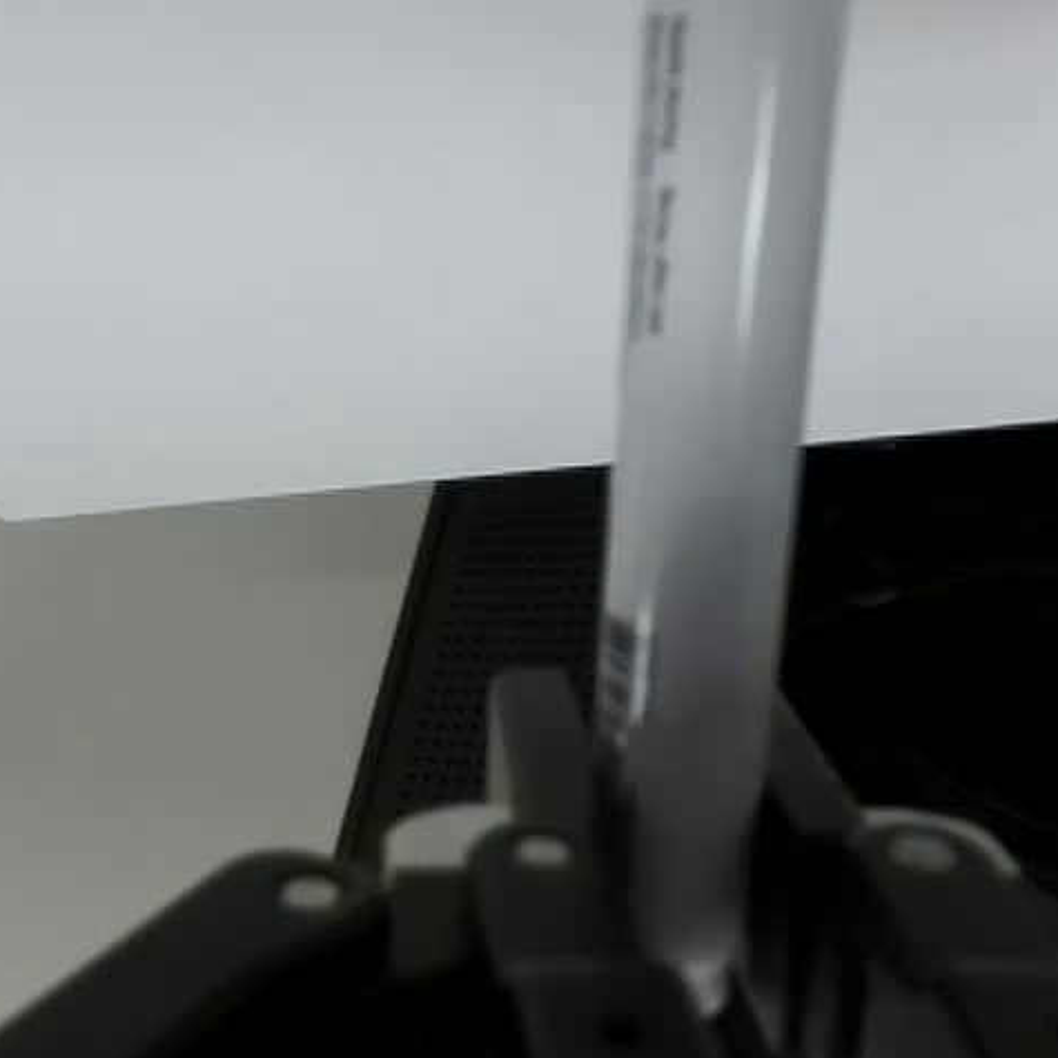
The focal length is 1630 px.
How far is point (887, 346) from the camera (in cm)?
43.2
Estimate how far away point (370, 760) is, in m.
0.864
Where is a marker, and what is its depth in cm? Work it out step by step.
Position in the image: (733, 455)
Edges: (622, 379), (803, 398)
Size in the image = √((803 − 622)² + (398 − 379)²) = 182 px
Actual size ≈ 1.4 cm
Depth = focal length × actual size ÷ size in the image = 1630 × 1.4 ÷ 182 = 12.5 cm
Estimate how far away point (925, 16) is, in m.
0.332
